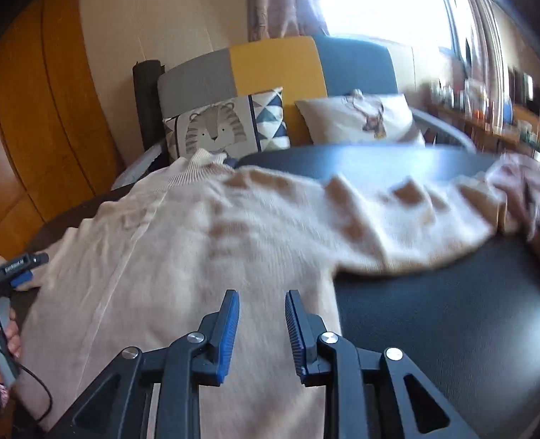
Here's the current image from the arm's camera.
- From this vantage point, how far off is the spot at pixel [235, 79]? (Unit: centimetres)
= 79.7
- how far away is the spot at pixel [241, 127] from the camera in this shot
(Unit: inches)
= 30.8
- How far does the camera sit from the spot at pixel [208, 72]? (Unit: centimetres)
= 78.5
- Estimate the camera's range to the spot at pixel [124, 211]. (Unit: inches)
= 14.2
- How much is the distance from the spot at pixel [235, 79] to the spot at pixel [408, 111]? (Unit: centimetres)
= 76.8
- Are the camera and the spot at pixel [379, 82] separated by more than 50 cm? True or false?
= true
